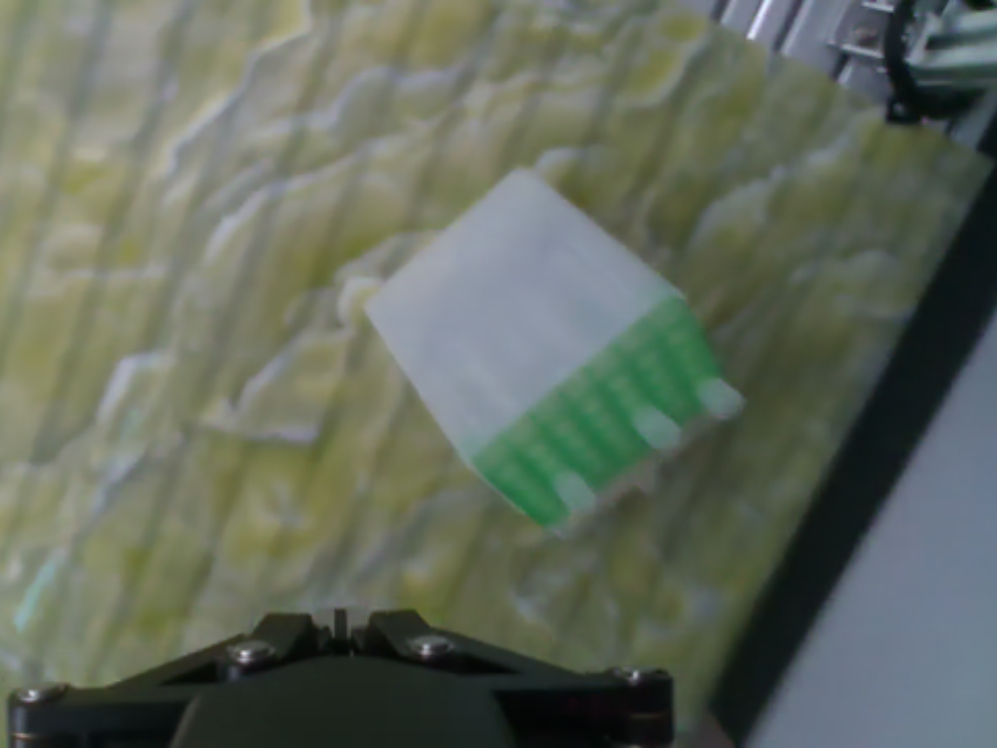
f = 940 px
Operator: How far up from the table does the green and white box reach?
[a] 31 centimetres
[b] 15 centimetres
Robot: [b] 15 centimetres
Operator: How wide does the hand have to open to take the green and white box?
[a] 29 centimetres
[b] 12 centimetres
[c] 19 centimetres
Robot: [b] 12 centimetres
